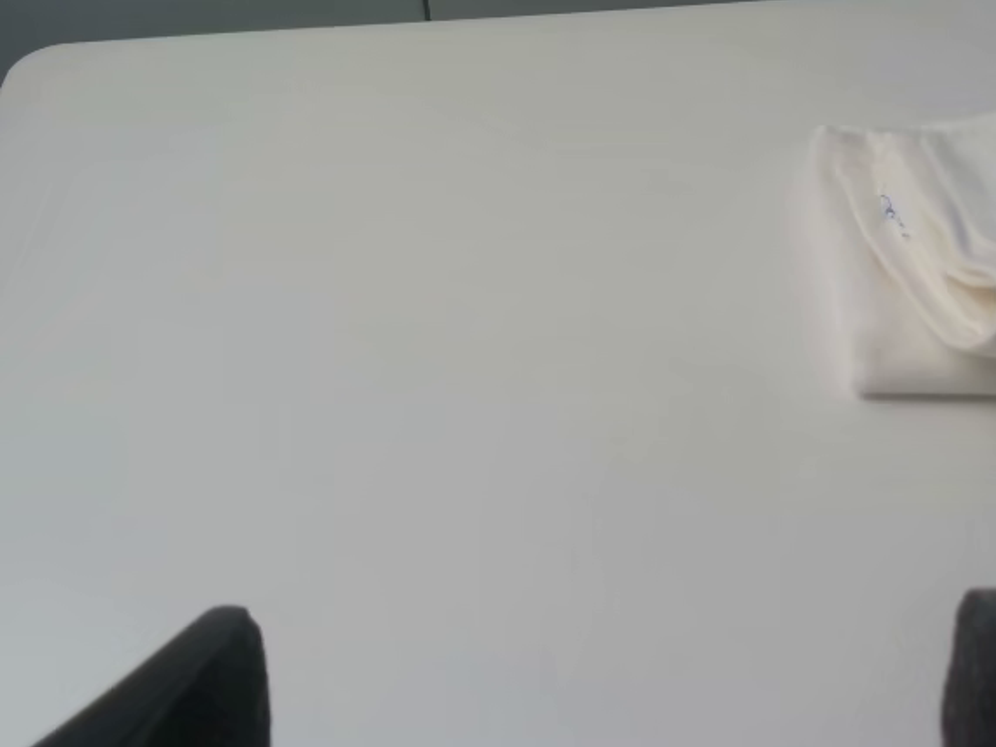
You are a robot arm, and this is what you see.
[request] Compute the distance along the gripper's forward axis from the finger tips to the towel @ <965, 228>. I need it in cm.
[reply] 36.1 cm.
[request] How far should you strafe to line up with the towel @ <965, 228>? I need it in cm.
[reply] 17.7 cm right.
